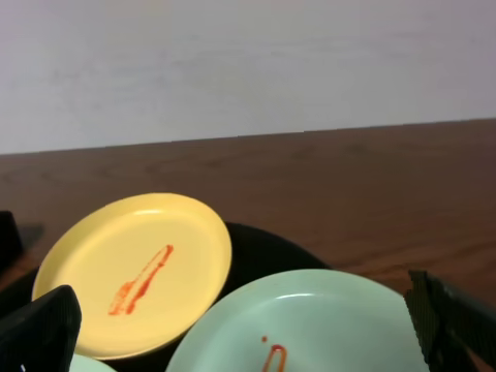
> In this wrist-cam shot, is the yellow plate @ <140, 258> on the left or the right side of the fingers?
Left.
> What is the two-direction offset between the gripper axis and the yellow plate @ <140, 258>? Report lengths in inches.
3.8 inches left; 5.4 inches down.
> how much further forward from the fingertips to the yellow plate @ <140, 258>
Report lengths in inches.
Approx. 8.0 inches.
